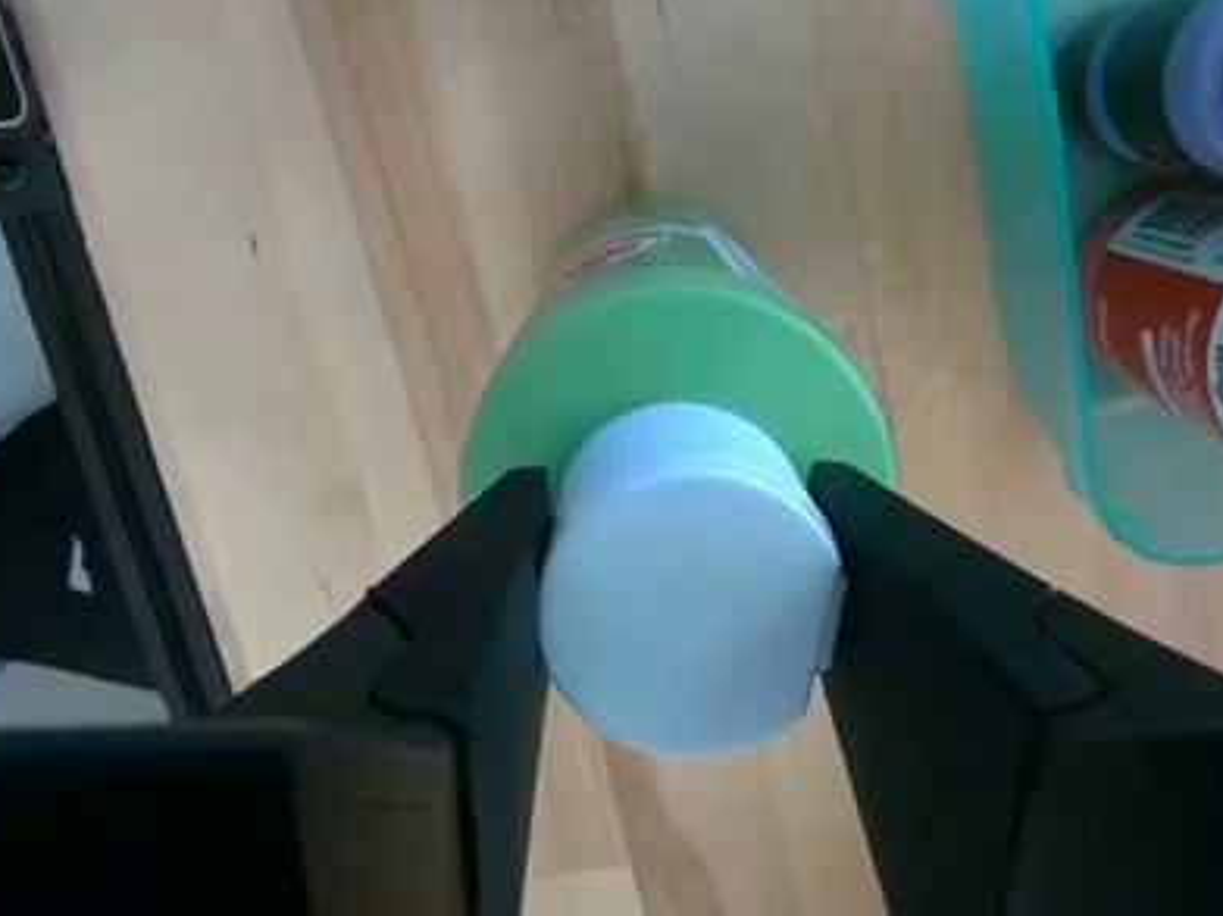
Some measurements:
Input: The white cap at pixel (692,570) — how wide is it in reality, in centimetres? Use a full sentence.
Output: The physical width of the white cap at pixel (692,570) comes out to 2.5 cm.
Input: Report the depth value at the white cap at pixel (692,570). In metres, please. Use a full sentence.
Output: From the viewpoint of this photo, the white cap at pixel (692,570) is 0.086 m away.
